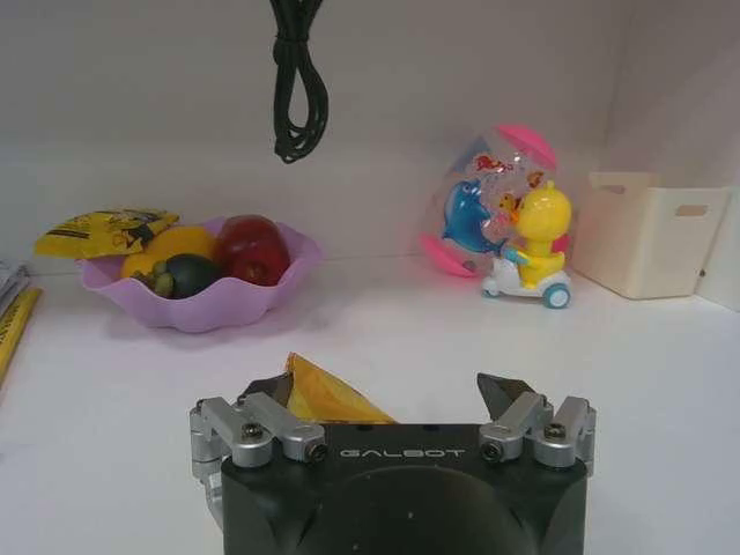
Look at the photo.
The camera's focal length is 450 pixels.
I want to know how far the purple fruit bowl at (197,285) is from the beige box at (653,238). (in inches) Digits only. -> 17.7
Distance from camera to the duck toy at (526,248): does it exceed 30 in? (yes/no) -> No.
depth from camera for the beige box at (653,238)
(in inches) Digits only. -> 18.2
